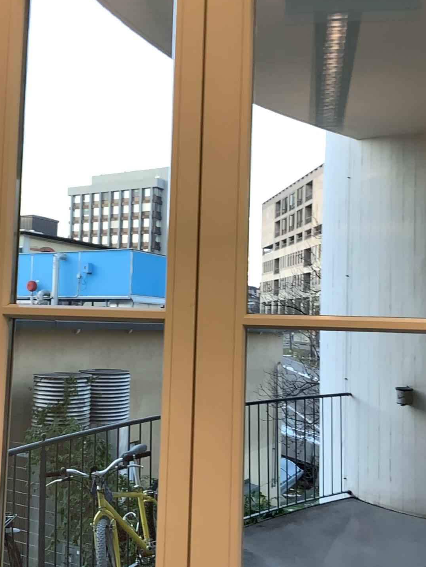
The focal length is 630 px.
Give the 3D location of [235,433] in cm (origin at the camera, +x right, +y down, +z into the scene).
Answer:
(5, 31, 130)

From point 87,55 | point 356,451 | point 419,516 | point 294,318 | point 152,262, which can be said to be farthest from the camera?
point 419,516

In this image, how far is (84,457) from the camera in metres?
2.74

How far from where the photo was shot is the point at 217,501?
1.28 m

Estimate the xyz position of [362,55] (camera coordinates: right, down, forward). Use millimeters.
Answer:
(986, -1503, 4157)

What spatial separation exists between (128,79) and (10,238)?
6.65 ft

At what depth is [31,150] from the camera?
7.21 feet

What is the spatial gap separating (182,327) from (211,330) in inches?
2.4

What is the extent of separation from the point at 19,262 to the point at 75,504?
3.71ft

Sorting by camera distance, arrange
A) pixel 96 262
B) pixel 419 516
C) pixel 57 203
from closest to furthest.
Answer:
pixel 57 203 → pixel 96 262 → pixel 419 516

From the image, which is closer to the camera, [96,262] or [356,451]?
[96,262]

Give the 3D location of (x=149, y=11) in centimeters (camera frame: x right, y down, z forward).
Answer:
(-34, -147, 339)

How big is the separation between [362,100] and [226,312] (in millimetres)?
3960

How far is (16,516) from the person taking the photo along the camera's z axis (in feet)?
7.01

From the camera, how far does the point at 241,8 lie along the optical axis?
135cm

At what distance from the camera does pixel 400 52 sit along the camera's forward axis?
4134 mm

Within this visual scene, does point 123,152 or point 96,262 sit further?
point 123,152

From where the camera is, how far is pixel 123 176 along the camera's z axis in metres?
3.19

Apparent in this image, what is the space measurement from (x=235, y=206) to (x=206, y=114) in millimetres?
210

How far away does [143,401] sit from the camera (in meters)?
3.52

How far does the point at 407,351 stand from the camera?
11.8ft

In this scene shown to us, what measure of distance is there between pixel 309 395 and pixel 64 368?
1042 mm

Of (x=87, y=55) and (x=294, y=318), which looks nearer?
(x=294, y=318)
